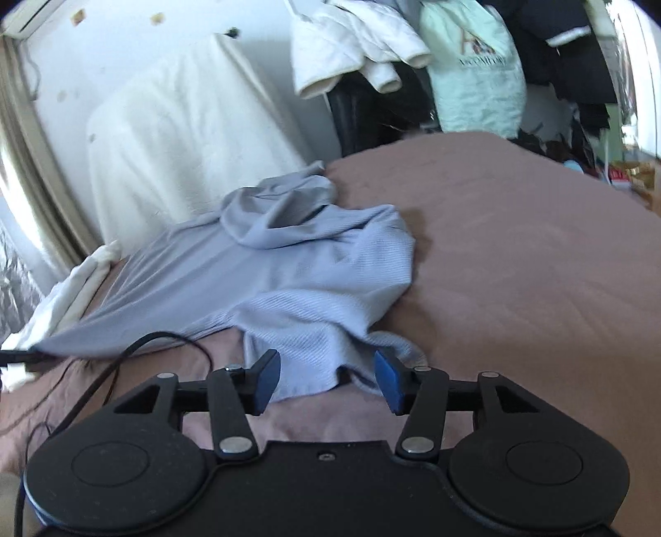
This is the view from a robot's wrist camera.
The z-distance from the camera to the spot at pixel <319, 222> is 41.2 cm.
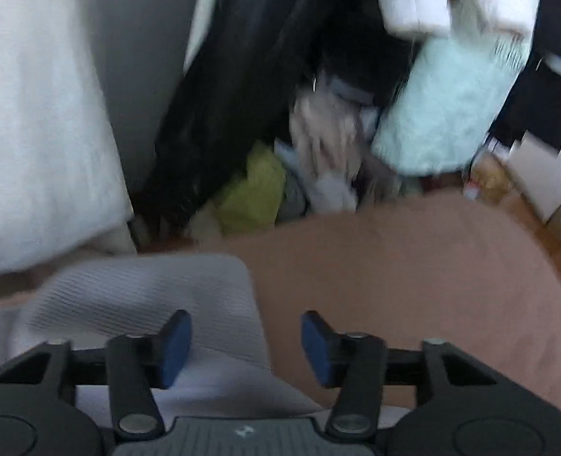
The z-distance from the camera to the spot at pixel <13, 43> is 18.2 cm.
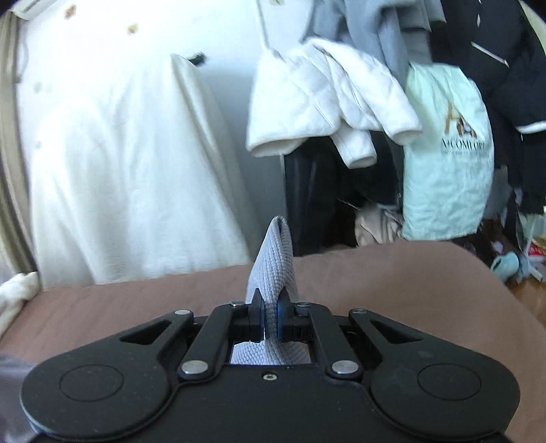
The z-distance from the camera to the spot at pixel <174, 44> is 47.3 cm.
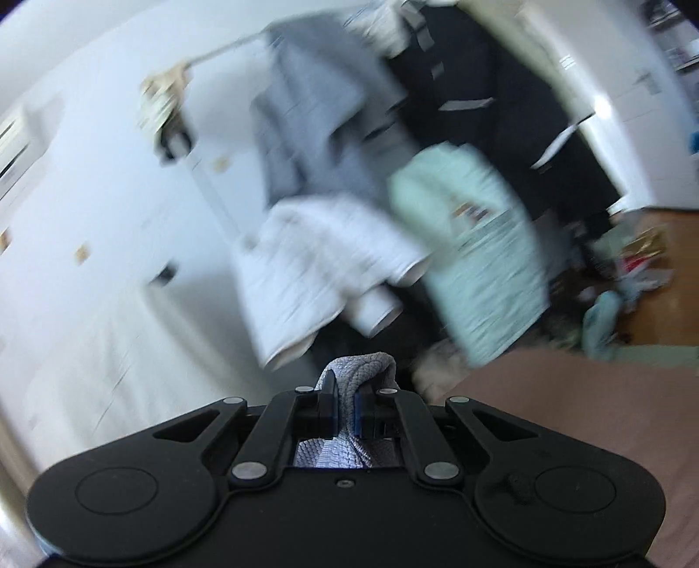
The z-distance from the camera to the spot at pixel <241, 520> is 4.3 cm.
